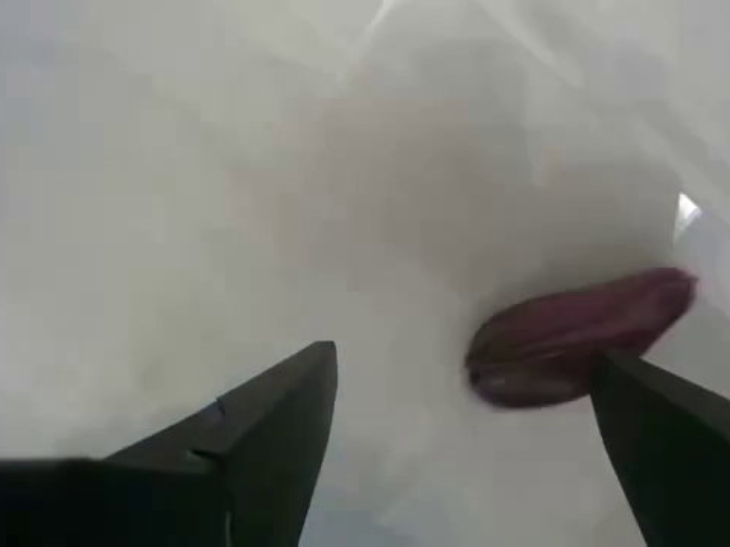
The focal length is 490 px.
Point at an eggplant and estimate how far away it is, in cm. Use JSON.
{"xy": [580, 336], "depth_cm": 12.7}
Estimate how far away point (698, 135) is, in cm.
12.0
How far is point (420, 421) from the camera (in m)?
0.15
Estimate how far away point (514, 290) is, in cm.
13.6
